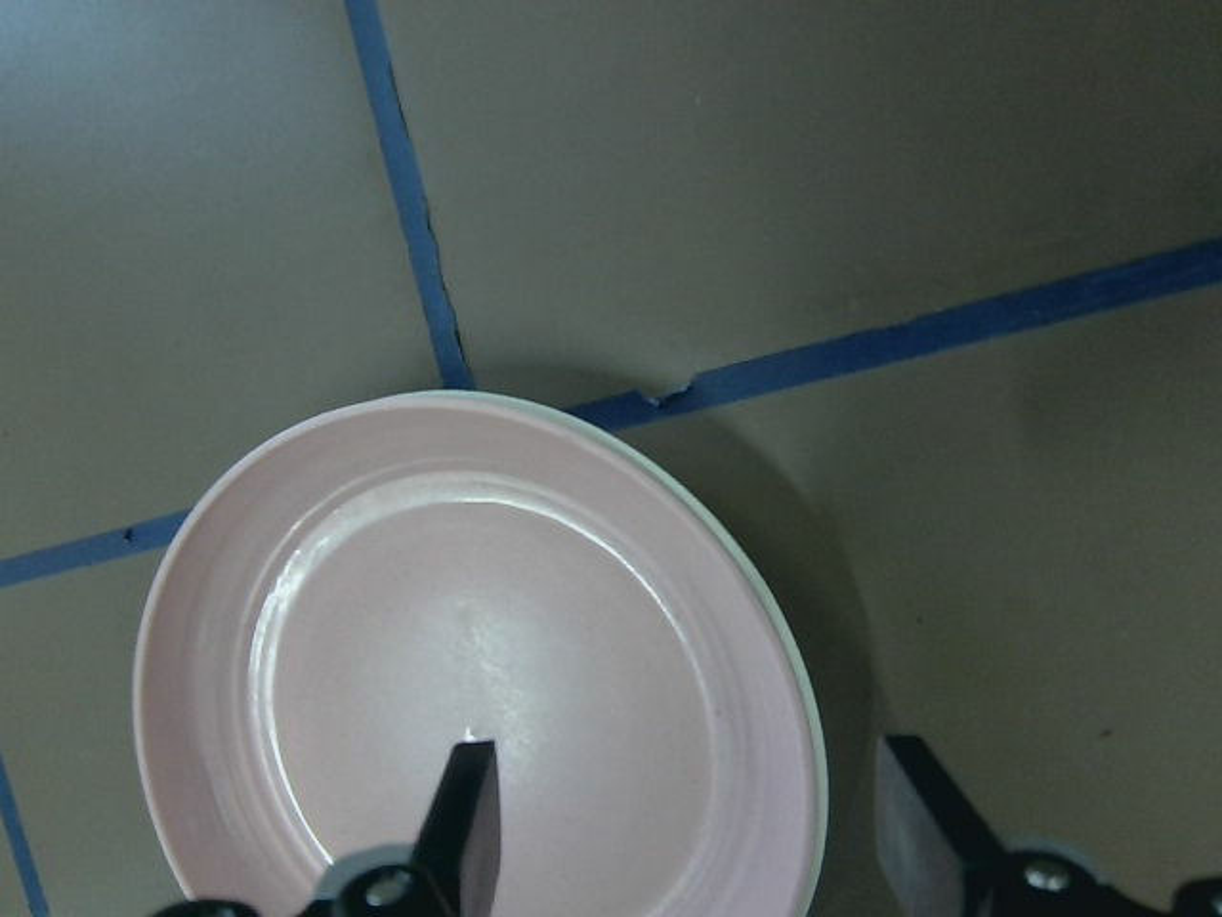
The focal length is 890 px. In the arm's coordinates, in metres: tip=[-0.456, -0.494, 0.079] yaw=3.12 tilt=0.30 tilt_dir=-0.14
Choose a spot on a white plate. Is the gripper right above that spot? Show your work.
White plate: at (426, 572)
Going straight down, the gripper lands at: (751, 656)
Gap right in the picture ≈ -0.100 m
Gap up in the picture ≈ 0.017 m
Picture right, in the arm's axes = (cos(yaw), sin(yaw)) = (cos(3.12), sin(3.12)) = (-1.000, 0.022)
Picture up, in the arm's axes = (-sin(yaw), cos(yaw)) = (-0.022, -1.000)
Move = gap right * picture right + gap up * picture up = -0.100 * (-1.000, 0.022) + 0.017 * (-0.022, -1.000) = (0.100, -0.019) m
Goal = tip + move = (-0.456, -0.494) + (0.100, -0.019) = (-0.356, -0.513) m
Distance to move = sqrt(0.100^2 + (-0.019)^2) = 0.102 m
Lined up (within 0.02 m)? 0.102 >= 0.02, so no
